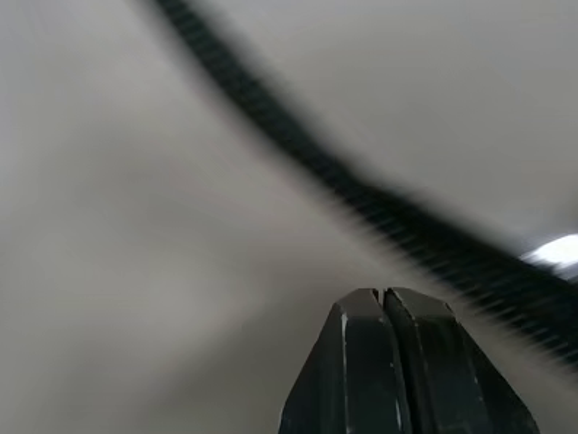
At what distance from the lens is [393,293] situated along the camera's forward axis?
0.084 m

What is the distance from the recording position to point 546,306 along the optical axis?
75mm

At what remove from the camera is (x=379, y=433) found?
0.195ft

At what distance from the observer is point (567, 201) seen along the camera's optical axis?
0.111m

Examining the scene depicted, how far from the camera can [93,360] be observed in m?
0.098

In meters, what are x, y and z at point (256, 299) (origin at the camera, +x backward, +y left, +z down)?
(-0.096, 0.005, 0.014)

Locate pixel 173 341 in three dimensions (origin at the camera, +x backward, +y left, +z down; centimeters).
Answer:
(-9.7, 1.9, 2.1)

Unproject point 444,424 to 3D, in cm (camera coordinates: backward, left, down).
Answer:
(-6.0, -1.7, 2.3)

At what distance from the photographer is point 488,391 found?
6.6 cm

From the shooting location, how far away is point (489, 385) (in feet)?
0.220

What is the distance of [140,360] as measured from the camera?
0.317ft

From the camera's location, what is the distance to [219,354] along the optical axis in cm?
9.5

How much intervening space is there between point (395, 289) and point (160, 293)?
41 millimetres
